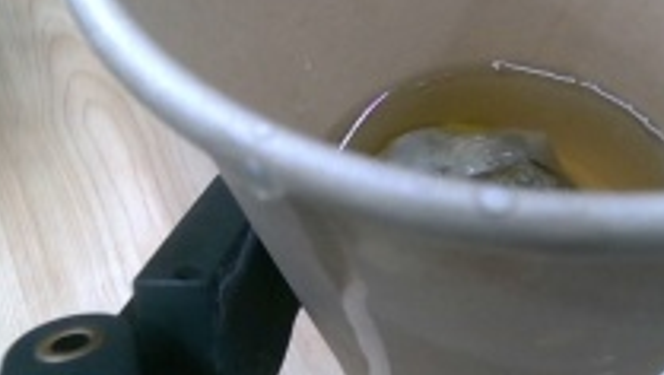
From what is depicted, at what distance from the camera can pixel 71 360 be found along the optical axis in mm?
68

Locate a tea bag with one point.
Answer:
[474,154]

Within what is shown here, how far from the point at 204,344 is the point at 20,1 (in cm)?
33.4

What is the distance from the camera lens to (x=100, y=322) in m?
0.073

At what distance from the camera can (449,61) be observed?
0.110 meters

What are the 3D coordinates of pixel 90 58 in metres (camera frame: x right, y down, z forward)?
(-0.107, -0.058, 0.325)

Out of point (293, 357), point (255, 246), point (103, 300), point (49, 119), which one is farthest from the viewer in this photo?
point (49, 119)

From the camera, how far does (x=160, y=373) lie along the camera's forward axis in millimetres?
74

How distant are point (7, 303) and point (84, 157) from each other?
0.206 feet

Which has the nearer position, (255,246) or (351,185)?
(351,185)

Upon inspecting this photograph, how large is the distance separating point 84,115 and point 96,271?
7.8 centimetres

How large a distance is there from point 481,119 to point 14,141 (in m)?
0.246

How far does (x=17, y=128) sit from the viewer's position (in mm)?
309

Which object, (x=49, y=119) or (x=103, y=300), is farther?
(x=49, y=119)

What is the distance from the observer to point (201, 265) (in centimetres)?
7.4

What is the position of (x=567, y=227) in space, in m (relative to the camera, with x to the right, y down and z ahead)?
(0.012, 0.002, 0.034)

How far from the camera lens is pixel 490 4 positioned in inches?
3.92

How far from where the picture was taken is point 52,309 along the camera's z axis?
256 mm
